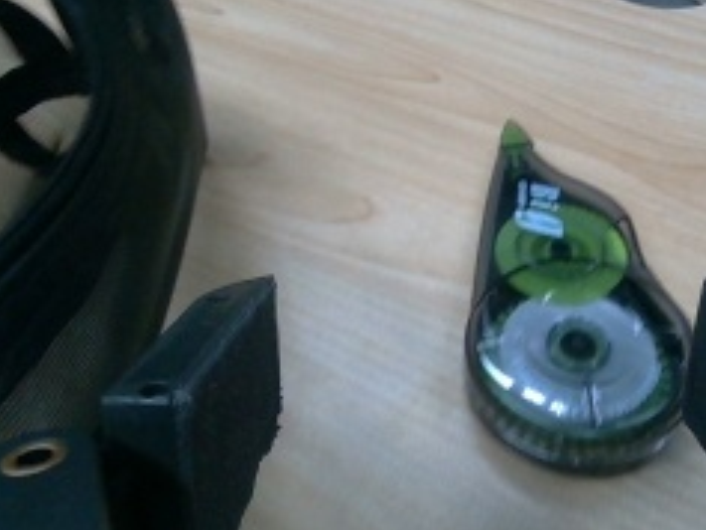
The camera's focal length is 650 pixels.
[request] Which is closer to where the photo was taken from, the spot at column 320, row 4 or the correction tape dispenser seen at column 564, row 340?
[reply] the correction tape dispenser seen at column 564, row 340
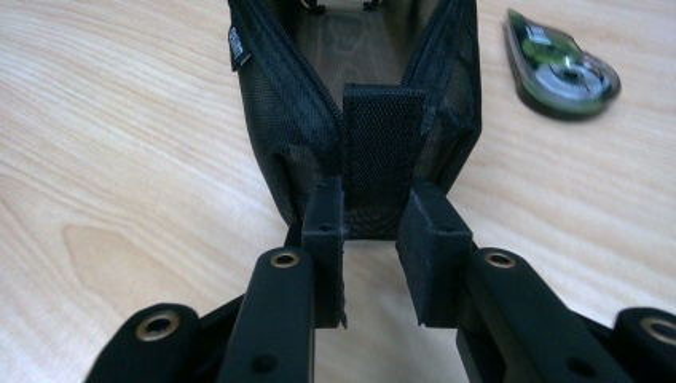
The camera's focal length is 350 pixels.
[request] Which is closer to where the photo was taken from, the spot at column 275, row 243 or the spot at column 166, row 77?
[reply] the spot at column 275, row 243
